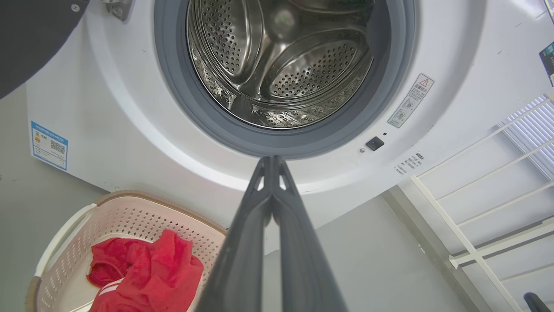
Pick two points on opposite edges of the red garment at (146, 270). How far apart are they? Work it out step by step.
Actual size ≈ 20.2 cm
Endpoints: (91, 271), (202, 269)
Apparent size = √((202 - 91)² + (271 - 269)²) = 111 px
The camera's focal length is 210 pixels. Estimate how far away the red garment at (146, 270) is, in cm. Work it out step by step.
Distance from the camera = focal length × actual size / apparent size = 210 × 20.2 / 111 = 38.2 cm
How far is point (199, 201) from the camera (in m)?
0.466
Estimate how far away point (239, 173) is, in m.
0.426
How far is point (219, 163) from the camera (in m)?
0.414
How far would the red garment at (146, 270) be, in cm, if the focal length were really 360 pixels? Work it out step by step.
Distance from the camera = focal length × actual size / apparent size = 360 × 20.2 / 111 = 65.5 cm
